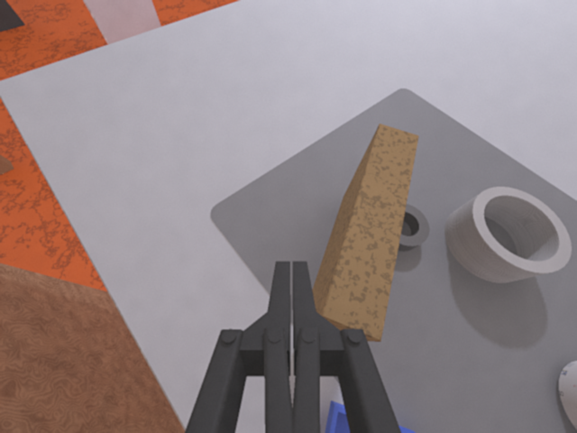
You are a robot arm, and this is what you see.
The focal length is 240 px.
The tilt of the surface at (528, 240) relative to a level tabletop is 90 deg.
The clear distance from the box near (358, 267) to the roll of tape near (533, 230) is 9.7 cm.
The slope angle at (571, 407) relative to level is 90 deg.
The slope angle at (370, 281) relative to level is 0 deg.
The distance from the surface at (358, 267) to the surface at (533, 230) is 27.1 cm.
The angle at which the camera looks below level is 63 deg.
